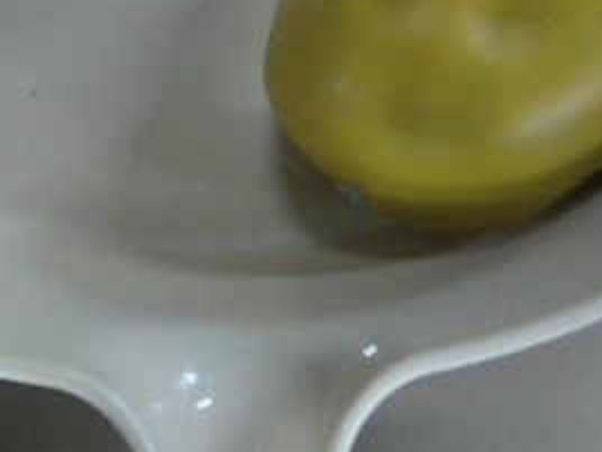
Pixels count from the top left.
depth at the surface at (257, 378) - 15.3 cm
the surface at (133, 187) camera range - 19.9 cm
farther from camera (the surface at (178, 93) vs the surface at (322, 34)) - The surface at (178, 93)
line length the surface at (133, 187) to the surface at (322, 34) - 5.0 cm
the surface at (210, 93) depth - 20.0 cm
